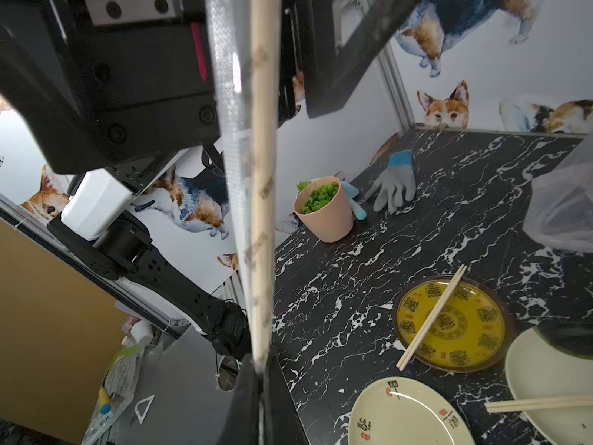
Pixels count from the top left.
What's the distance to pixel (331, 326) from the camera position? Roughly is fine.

About 534 mm.

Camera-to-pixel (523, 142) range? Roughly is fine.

About 604 mm.

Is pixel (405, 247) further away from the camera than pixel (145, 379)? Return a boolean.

False

